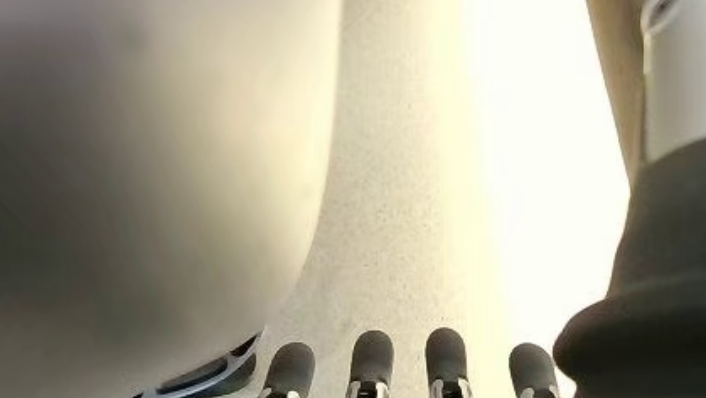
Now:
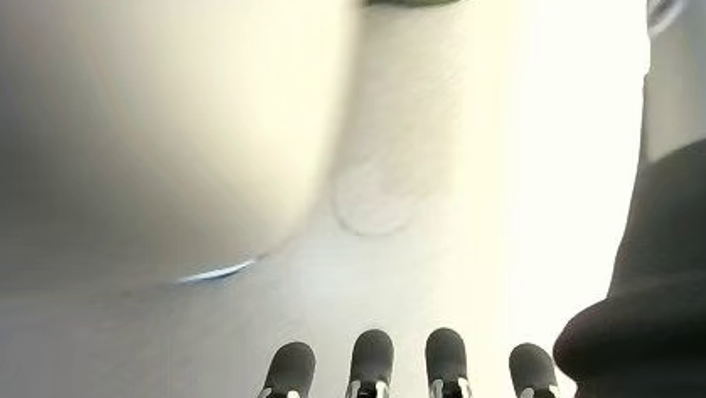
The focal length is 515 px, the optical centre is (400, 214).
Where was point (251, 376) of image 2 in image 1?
out of view
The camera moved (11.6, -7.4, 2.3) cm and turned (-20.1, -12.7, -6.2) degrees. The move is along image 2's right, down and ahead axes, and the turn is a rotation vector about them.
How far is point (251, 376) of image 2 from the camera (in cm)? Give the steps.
In image 1: out of view, so can't triangulate
Depth by eye ≈ 51.9 cm
